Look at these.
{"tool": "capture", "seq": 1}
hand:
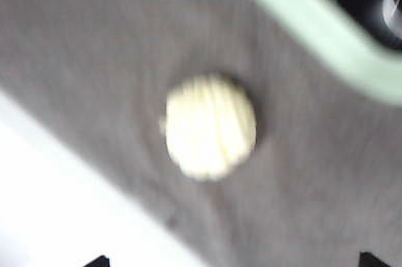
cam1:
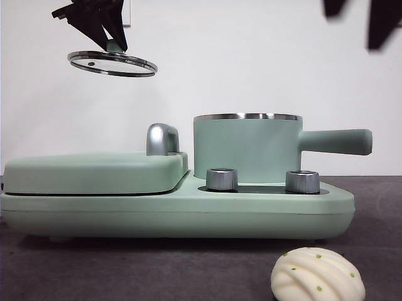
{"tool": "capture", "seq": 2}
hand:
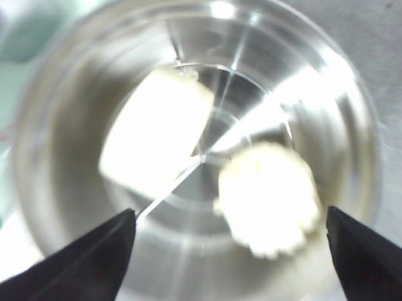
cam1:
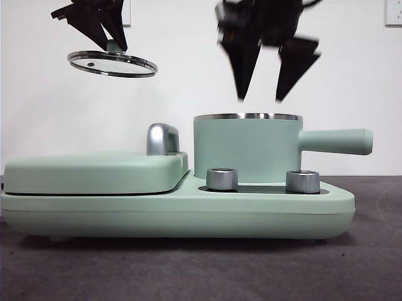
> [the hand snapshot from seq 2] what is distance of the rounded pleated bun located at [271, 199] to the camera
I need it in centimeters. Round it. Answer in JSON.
{"result_cm": 17}
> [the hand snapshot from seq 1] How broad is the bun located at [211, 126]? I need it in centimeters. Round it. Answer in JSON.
{"result_cm": 5}
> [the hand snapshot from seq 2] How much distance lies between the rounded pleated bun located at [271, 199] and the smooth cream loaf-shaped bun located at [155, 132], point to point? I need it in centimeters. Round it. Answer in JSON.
{"result_cm": 6}
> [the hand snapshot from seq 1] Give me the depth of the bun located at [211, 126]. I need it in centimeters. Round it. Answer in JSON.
{"result_cm": 26}
